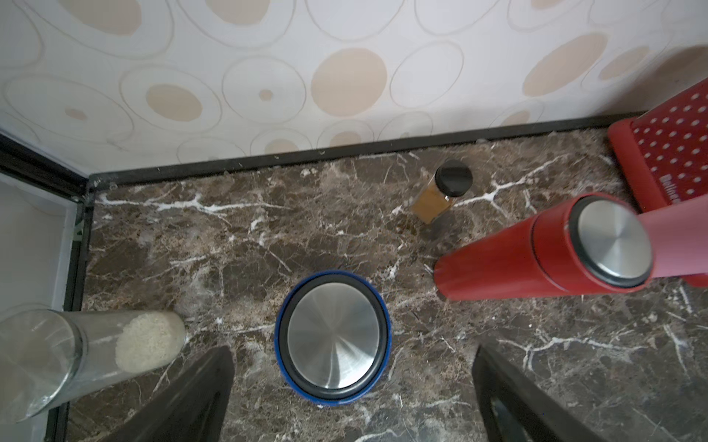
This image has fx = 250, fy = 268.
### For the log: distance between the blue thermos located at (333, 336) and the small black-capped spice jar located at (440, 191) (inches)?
9.1 in or so.

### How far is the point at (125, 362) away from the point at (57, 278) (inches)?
It's about 9.3 in.

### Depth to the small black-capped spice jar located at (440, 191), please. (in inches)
About 12.1 in.

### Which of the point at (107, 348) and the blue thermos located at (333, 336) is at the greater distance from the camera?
Looks like the point at (107, 348).

